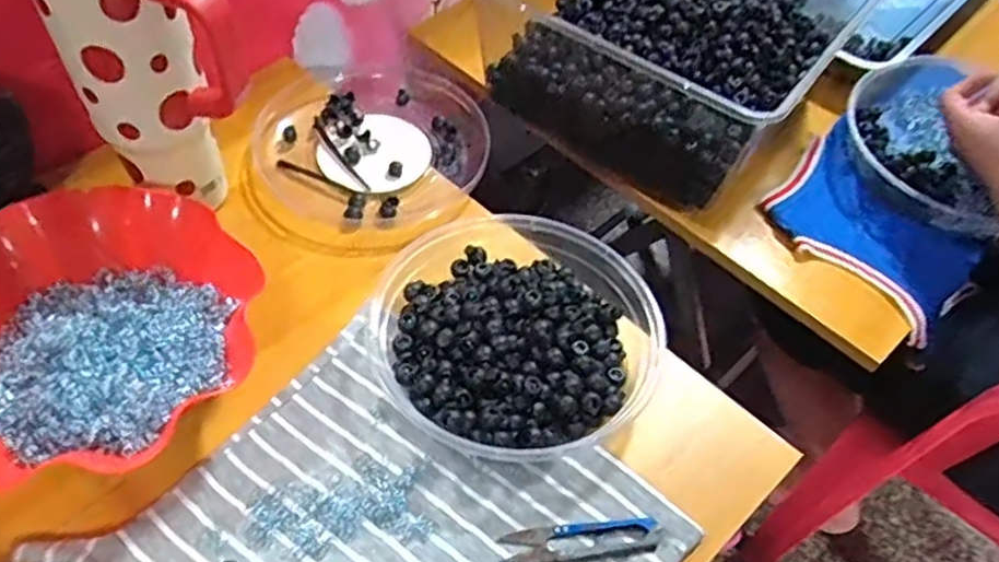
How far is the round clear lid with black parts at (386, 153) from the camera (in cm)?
63.7
